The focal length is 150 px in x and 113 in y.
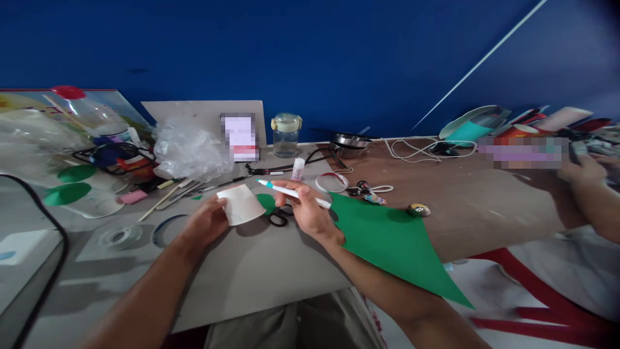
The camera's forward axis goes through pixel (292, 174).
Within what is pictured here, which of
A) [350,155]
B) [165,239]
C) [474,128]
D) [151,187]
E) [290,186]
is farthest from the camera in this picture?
[474,128]

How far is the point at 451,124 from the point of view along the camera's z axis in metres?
0.607

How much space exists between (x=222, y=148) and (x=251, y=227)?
0.845ft

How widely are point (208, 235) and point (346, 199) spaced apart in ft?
0.989

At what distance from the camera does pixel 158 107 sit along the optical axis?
1.131 ft

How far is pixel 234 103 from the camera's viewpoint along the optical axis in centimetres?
37.4

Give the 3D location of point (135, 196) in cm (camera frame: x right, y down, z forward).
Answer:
(-34.6, 6.4, 33.9)

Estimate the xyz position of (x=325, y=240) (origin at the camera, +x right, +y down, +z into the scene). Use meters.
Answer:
(0.048, 0.127, 0.225)

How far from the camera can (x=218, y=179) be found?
1.327 feet

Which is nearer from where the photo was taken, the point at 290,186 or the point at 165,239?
the point at 290,186

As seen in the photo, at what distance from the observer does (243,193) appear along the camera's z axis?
0.850 ft

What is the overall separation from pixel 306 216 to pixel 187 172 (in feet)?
0.929

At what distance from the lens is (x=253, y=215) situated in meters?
0.255

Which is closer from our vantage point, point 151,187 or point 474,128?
point 151,187

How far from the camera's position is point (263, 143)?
517mm

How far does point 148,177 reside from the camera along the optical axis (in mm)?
373

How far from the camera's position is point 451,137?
0.640 metres

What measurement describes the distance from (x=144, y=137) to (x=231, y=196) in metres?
0.364

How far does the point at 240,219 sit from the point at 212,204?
0.055m

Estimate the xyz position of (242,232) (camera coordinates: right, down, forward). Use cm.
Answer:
(-10.2, 15.4, 31.1)

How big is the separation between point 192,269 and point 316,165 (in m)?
0.399

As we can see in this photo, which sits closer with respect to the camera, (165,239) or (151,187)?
(165,239)

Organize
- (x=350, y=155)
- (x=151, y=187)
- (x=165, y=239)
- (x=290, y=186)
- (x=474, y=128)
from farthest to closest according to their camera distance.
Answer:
(x=474, y=128)
(x=350, y=155)
(x=151, y=187)
(x=165, y=239)
(x=290, y=186)
